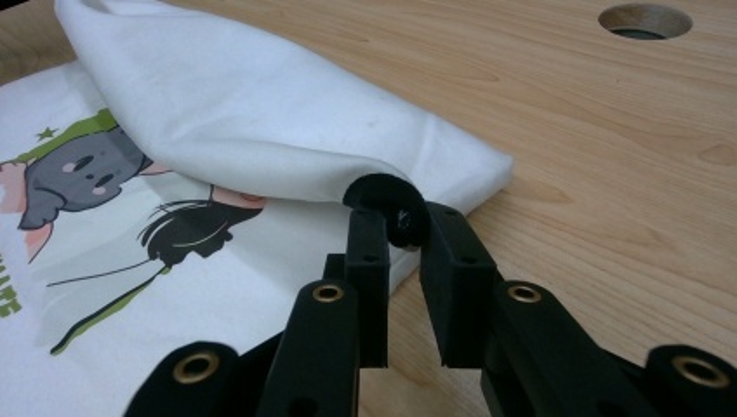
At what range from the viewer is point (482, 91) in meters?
0.208

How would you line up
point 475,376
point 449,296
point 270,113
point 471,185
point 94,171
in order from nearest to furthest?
point 449,296 < point 475,376 < point 471,185 < point 270,113 < point 94,171

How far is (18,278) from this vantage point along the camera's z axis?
16.0 centimetres

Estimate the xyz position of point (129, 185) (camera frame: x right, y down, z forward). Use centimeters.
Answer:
(-12.1, -1.2, 19.0)

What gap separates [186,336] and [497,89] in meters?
0.190

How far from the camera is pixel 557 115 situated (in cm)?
18.7

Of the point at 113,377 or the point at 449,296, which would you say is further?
the point at 113,377

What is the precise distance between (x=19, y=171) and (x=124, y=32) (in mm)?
98

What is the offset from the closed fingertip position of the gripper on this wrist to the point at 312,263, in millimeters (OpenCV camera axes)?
(-30, 12, 32)

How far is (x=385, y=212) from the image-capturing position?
0.329 feet

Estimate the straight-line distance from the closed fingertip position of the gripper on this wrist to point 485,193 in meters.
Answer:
0.049

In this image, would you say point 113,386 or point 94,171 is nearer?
point 113,386

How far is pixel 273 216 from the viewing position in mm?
164

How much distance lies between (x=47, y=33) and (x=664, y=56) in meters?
0.492

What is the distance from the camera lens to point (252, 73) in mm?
194

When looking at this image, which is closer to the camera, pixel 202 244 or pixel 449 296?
pixel 449 296

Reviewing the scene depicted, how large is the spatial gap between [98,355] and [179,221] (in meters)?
0.060

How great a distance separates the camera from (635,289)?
12.6 cm

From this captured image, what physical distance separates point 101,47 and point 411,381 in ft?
0.760

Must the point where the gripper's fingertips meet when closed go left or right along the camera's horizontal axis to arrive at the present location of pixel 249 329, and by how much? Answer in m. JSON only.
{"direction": "left", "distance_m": 0.049}

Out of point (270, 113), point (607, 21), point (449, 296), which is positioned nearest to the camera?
point (449, 296)

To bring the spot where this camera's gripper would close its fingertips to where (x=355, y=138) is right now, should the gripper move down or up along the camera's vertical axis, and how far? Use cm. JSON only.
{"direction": "up", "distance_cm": 3.9}

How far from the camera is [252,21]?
307 millimetres

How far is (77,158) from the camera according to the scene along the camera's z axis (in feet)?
0.691

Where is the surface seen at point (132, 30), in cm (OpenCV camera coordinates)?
(-13.3, -10.2, 21.2)

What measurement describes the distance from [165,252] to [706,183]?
223 millimetres

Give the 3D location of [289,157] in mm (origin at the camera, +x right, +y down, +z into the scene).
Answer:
(-27, -18, 132)
